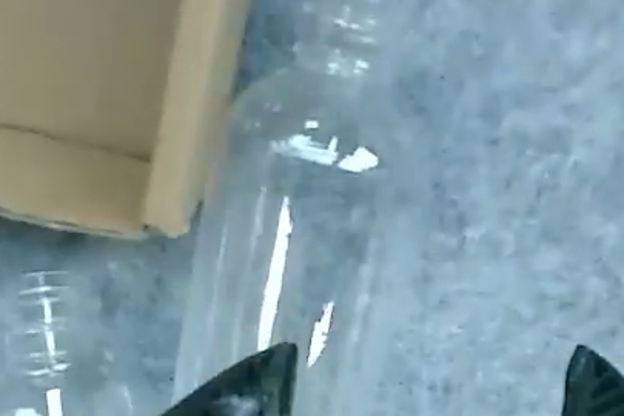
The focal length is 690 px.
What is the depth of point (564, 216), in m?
0.15
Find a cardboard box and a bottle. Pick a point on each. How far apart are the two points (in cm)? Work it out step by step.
Cardboard box: pixel (48, 13), depth ≈ 13.9 cm
Bottle: pixel (295, 202), depth ≈ 15.2 cm
Difference in the image plane ≈ 6.1 cm
Depth difference = 15.2 − 13.9 = 1.3 cm
Distance = √(difference in the image plane² + depth difference²) = √(6.1² + 1.3²) = 6.2 cm
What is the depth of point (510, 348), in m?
0.16
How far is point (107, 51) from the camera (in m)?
0.14
